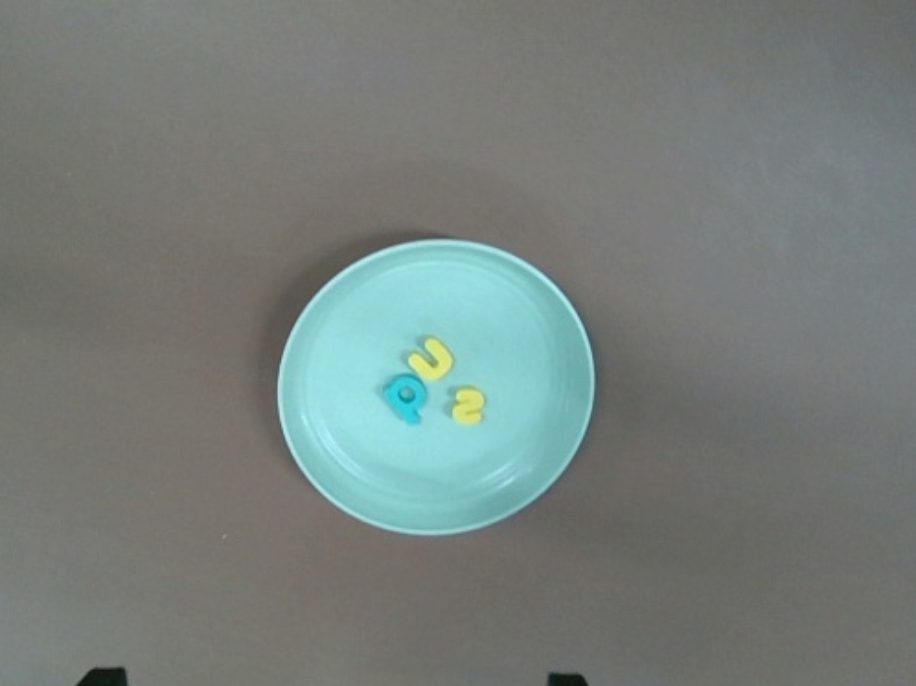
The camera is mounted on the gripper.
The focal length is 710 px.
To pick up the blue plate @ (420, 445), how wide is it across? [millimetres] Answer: 196
